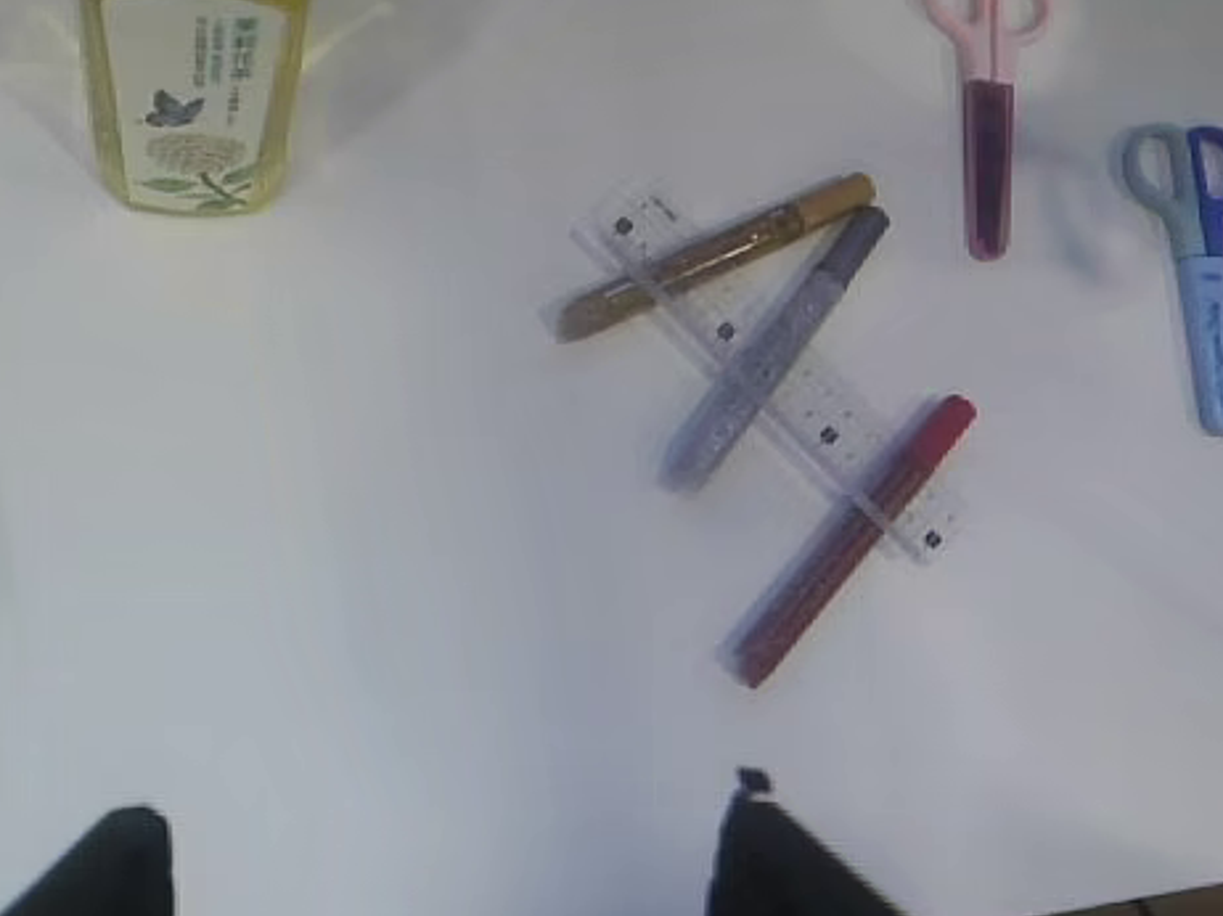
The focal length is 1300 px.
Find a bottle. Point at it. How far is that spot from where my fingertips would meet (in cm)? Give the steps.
Where the fingertips would meet: pixel (444, 897), depth ≈ 12.0 cm
Bottle: pixel (191, 43), depth ≈ 32.0 cm
Ahead = object depth − fingertip depth = 32.0 − 12.0 = 20.0 cm
Right of the fingertips ≈ -5.8 cm
Down from the fingertips ≈ -15.7 cm
Distance = √(ahead² + right² + down²) = √(20.0² + (-5.8)² + (-15.7)²) = 26.1 cm
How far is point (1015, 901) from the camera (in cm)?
44.2
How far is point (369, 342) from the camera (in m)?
0.43
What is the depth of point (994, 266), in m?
0.48
